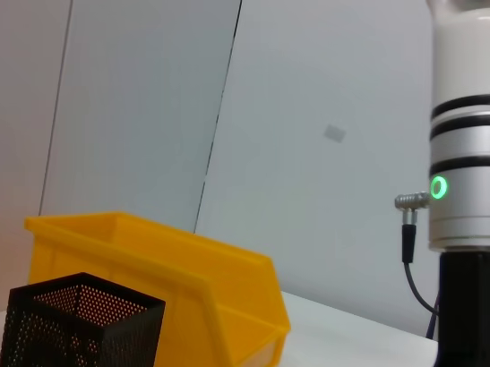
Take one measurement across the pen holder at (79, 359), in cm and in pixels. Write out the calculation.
True size ≈ 9.7 cm
Opposite edges: (2, 344), (153, 366)
Apparent size = √((153 − 2)² + (366 − 344)²) = 153 px
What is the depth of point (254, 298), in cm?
52.3
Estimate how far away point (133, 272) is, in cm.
43.2
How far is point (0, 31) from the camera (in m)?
0.49
